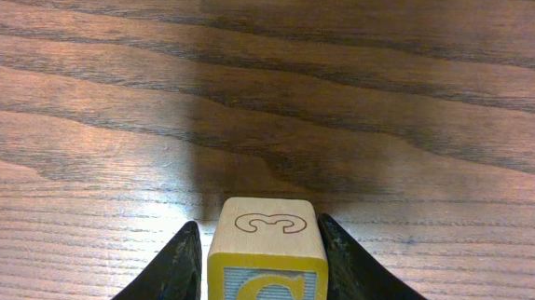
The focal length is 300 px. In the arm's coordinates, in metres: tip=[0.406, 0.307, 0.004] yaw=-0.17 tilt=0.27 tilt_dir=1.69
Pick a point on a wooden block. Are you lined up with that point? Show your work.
Wooden block: at (267, 241)
Going straight down, the gripper lands at: (249, 245)
Error right in the image ≈ 0.006 m
Error up in the image ≈ 0.010 m
Image right, in the arm's axes = (cos(yaw), sin(yaw)) = (cos(-0.17), sin(-0.17)) = (0.986, -0.169)
Image up, in the arm's axes = (-sin(yaw), cos(yaw)) = (0.169, 0.986)
Move = error right * image right + error up * image up = 0.006 * (0.986, -0.169) + 0.010 * (0.169, 0.986) = (0.008, 0.009) m
Target = tip + move = (0.406, 0.307) + (0.008, 0.009) = (0.414, 0.316) m
Length of the move = sqrt(0.008^2 + 0.009^2) = 0.012 m
Lined up (within 0.02 m)? 0.012 < 0.02, so yes
